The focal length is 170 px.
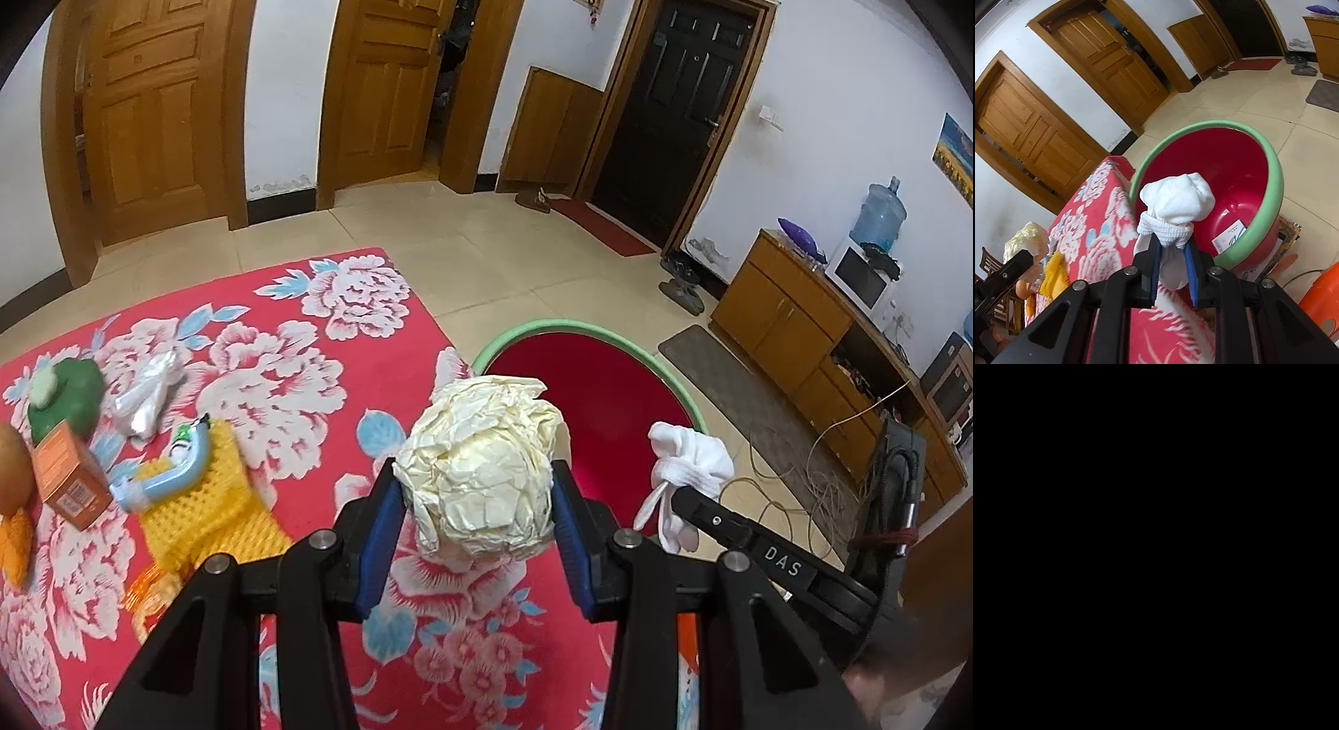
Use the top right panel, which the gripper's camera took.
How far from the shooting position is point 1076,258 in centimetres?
27.1

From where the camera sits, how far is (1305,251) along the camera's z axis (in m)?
0.411

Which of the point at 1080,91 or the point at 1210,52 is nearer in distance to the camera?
the point at 1080,91

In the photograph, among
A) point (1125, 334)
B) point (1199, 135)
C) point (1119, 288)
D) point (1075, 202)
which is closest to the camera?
point (1125, 334)

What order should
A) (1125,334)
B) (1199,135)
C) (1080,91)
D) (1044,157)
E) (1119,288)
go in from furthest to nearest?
(1044,157) > (1080,91) > (1199,135) > (1119,288) > (1125,334)

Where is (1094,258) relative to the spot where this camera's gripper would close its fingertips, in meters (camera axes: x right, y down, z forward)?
(-0.109, 0.069, 0.109)

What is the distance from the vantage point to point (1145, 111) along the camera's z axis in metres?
2.162

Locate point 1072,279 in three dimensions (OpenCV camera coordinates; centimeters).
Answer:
(-15.2, 16.6, 23.9)

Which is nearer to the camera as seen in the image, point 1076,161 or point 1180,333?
point 1180,333

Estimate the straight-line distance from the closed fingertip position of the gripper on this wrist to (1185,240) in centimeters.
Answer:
2.5

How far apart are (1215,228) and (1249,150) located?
0.810 ft

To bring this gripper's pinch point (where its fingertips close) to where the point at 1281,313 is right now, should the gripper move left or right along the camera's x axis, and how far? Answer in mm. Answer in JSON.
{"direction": "right", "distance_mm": 40}

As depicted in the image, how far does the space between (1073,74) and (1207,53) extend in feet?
5.604

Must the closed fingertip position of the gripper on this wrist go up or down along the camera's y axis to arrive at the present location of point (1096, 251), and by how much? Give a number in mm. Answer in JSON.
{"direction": "down", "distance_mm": 59}

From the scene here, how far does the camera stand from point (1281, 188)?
0.451ft

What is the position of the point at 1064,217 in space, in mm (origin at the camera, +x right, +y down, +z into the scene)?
(-264, 95, 428)

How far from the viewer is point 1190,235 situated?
0.338 ft

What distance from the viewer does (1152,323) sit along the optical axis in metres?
0.122

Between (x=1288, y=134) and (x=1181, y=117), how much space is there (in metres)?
1.079

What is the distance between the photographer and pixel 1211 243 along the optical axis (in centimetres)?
39.3

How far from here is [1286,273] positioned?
16.46 inches

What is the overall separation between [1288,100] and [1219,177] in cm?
113.0

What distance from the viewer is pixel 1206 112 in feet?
4.604

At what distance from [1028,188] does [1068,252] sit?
177.7 cm

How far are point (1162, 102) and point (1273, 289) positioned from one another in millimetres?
2504

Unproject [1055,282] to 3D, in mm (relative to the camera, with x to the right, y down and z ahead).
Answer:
(-192, 177, 234)

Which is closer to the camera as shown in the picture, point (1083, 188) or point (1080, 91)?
point (1083, 188)
